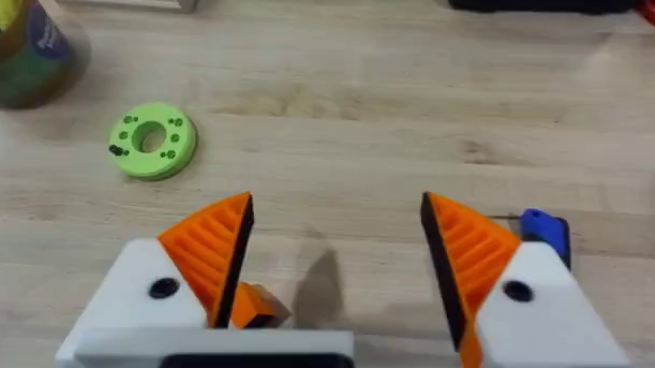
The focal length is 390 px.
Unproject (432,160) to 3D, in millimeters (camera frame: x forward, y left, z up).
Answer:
(427, -115, 26)

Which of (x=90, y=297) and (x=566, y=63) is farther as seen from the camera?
(x=566, y=63)

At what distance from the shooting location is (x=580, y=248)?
39.1cm

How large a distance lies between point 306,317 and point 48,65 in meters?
0.397

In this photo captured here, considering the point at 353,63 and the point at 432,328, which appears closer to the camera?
the point at 432,328

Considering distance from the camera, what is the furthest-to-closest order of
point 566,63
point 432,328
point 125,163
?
point 566,63 → point 125,163 → point 432,328

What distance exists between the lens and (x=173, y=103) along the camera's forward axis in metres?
0.461

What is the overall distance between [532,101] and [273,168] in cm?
30.4

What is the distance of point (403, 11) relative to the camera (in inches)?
19.44

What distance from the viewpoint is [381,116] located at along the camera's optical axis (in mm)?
446

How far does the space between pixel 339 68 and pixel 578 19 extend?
0.304 meters

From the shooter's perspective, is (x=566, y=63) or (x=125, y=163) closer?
(x=125, y=163)

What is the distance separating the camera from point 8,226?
419 millimetres

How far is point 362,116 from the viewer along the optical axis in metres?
0.447

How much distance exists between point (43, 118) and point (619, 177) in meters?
0.648

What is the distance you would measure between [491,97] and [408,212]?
0.172 metres

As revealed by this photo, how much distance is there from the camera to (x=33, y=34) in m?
0.409

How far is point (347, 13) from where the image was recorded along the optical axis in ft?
1.626

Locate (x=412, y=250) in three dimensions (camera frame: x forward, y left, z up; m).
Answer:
(0.397, -0.086, -0.067)

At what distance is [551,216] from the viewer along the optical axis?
368 mm

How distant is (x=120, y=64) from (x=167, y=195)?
18.8 centimetres

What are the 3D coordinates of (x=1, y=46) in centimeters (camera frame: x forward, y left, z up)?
(38.4, 31.8, 13.4)

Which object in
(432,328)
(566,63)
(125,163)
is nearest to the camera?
(432,328)
